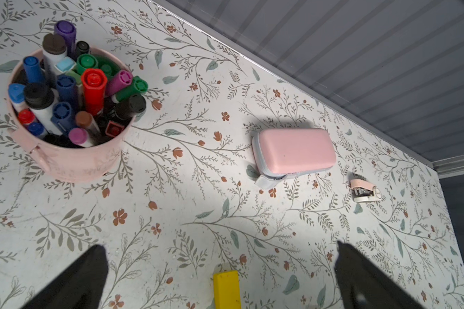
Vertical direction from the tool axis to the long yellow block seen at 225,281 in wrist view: down
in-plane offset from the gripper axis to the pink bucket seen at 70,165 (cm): left 12.8; down 3.5
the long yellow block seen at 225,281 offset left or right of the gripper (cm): right 0.7
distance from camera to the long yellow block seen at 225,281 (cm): 28.5
